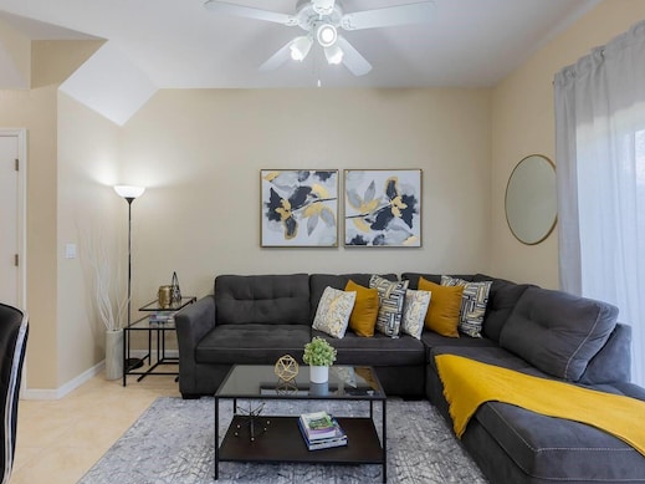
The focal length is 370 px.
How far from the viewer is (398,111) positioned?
3.80 meters

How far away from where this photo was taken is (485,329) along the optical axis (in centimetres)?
308

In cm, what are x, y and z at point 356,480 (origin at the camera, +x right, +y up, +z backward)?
(17, -123, -194)

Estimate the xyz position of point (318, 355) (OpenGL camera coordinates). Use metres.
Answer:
(-0.02, -0.64, -2.10)

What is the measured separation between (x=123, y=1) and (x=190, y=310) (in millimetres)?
2192

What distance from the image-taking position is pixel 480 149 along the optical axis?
12.6ft

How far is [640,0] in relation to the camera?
7.03 ft

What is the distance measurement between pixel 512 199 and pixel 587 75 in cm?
122

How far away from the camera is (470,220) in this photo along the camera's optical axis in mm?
3843

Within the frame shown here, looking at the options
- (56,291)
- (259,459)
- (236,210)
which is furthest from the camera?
(236,210)

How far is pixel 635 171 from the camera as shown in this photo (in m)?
2.08

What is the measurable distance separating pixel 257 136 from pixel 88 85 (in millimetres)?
1516

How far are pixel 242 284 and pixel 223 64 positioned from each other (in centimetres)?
199

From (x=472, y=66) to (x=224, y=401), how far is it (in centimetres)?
350

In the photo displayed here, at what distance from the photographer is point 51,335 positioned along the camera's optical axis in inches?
112

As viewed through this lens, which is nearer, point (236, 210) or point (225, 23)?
point (225, 23)

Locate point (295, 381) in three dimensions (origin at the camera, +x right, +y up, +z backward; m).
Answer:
(-0.16, -0.81, -2.16)

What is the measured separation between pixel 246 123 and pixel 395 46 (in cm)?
162

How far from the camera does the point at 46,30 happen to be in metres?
2.67

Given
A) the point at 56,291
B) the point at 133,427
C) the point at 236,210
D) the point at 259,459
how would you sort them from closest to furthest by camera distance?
the point at 259,459 < the point at 133,427 < the point at 56,291 < the point at 236,210

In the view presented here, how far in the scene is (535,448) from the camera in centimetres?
153

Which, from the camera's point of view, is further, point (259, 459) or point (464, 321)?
point (464, 321)

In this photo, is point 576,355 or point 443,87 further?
point 443,87
